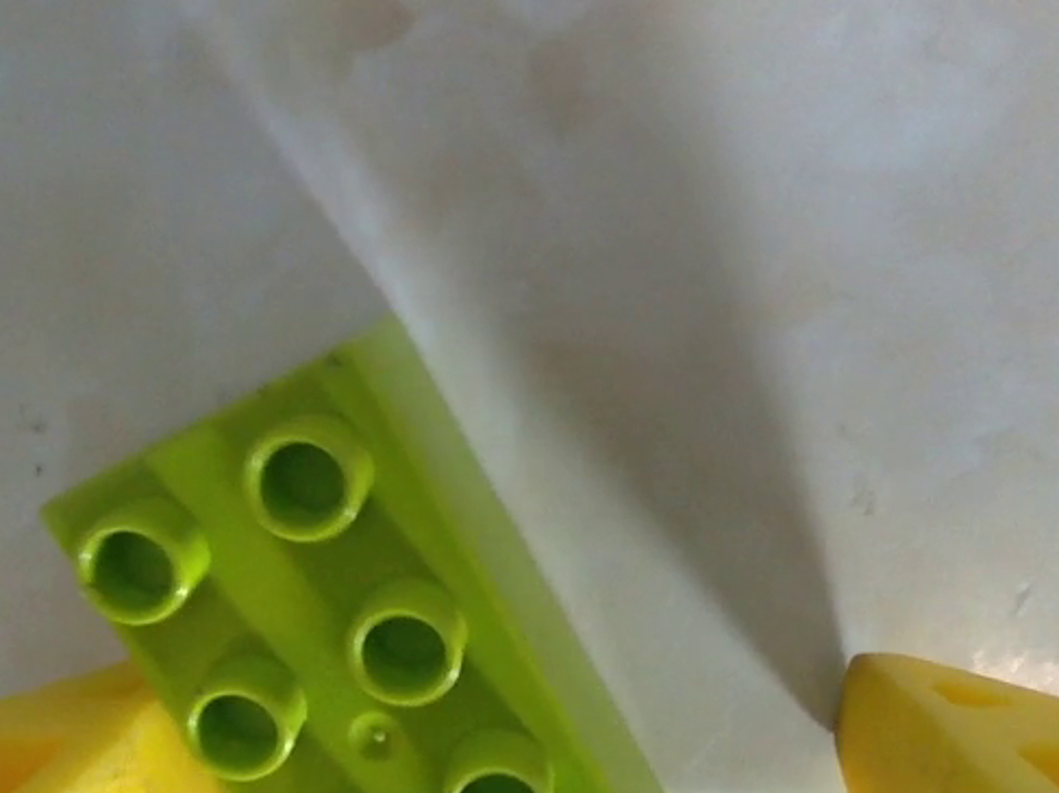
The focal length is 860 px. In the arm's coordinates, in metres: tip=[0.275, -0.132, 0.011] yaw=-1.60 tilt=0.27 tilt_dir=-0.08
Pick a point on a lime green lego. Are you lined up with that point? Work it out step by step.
Lime green lego: at (364, 668)
Going straight down, the gripper lands at: (541, 692)
Offset right in the picture ≈ -0.015 m
Offset up in the picture ≈ 0.014 m
Picture right, in the arm's axes = (cos(yaw), sin(yaw)) = (cos(-1.60), sin(-1.60)) = (-0.029, -1.000)
Picture up, in the arm's axes = (-sin(yaw), cos(yaw)) = (1.000, -0.029)
Move = offset right × picture right + offset up × picture up = -0.015 × (-0.029, -1.000) + 0.014 × (1.000, -0.029) = (0.014, 0.015) m
New position = tip + move = (0.275, -0.132) + (0.014, 0.015) = (0.289, -0.117) m
Distance to move = √(0.014² + 0.015²) = 0.021 m
Lined up (within 0.02 m)? 0.021 ≥ 0.02, so no
